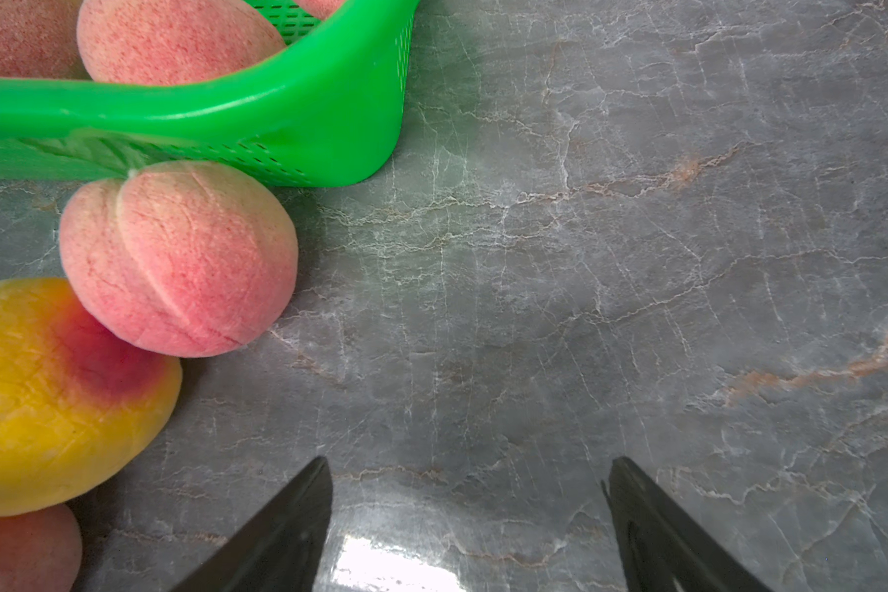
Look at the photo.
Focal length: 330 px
To hide the pink peach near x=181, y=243, which half of the photo should you cover, the left or right?
A. left
B. right
A
Suppose a grasp at the current spot misses the pink peach. Seen from the camera, which side of the empty grasp is the pink peach on, right or left?
A. left
B. right
A
